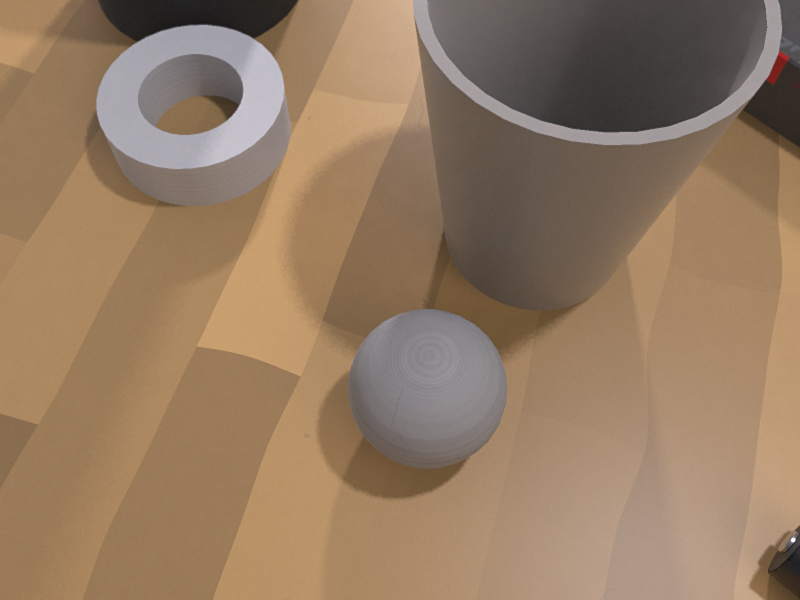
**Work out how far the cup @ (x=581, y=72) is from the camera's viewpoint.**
0.238 m

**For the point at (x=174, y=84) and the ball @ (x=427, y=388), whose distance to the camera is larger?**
the point at (x=174, y=84)

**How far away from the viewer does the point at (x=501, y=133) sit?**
0.170 m

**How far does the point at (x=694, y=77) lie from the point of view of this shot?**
0.210 m

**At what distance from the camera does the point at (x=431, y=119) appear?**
0.200 m

